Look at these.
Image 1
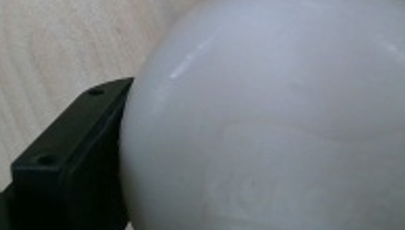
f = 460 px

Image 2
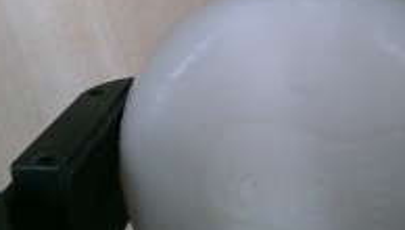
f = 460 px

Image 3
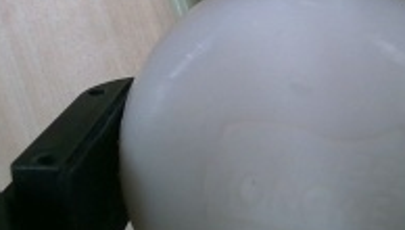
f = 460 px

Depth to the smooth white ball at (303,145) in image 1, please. 67 millimeters
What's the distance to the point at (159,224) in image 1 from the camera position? 77 millimeters
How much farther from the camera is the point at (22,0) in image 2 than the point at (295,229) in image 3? 128 millimeters
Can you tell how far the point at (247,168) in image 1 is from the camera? 69 millimeters
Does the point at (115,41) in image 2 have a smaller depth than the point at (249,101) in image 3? nope
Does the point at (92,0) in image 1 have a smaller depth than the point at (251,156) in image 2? nope
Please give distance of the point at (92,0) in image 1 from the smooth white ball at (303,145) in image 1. 94 millimeters
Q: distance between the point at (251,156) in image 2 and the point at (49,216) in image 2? 31 millimeters
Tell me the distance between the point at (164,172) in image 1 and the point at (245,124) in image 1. 16 millimeters
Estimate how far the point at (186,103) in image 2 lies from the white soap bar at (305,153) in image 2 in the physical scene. 20 millimeters
